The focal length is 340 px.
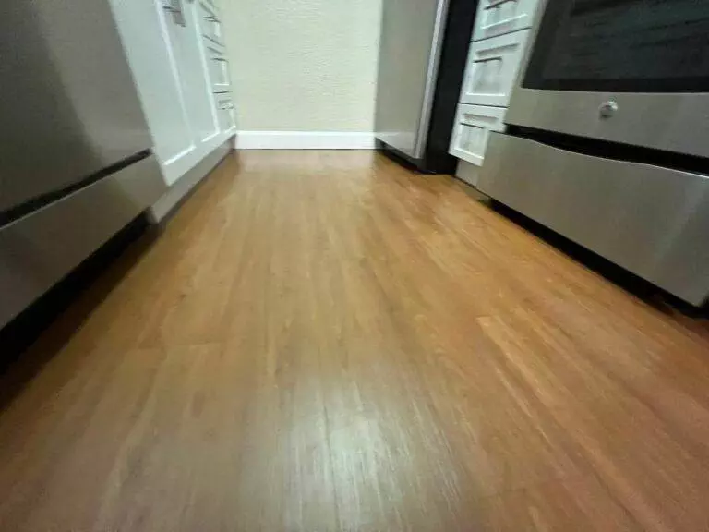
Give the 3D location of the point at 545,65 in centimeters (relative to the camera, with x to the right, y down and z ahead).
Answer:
(58, -61, 103)

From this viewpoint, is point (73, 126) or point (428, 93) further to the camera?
point (428, 93)

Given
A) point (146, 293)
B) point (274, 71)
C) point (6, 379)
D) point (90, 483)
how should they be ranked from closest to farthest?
point (90, 483) < point (6, 379) < point (146, 293) < point (274, 71)

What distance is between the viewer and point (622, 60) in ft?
2.60

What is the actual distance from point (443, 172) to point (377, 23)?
3.81ft

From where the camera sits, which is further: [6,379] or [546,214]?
[546,214]

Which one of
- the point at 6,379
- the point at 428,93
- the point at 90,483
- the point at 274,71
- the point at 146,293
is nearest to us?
the point at 90,483

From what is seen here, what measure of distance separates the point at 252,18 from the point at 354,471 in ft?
8.13

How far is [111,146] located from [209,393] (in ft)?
1.90

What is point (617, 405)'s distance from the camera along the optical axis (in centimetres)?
51

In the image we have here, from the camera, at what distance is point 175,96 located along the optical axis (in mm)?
1116

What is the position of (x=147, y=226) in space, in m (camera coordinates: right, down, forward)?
(-0.63, -0.12, 1.04)

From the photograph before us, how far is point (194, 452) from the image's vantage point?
42cm

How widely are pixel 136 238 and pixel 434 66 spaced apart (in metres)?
1.40

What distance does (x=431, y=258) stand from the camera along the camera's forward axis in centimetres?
93

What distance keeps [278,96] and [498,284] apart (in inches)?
81.1

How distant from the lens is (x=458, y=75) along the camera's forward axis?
1574 mm

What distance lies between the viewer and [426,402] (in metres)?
0.50

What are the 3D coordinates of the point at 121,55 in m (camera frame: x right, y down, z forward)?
(-0.53, -0.48, 0.78)

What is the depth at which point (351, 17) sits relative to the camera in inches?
84.4

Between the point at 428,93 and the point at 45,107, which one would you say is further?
the point at 428,93

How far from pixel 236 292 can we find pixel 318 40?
2070mm

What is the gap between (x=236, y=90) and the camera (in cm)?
221
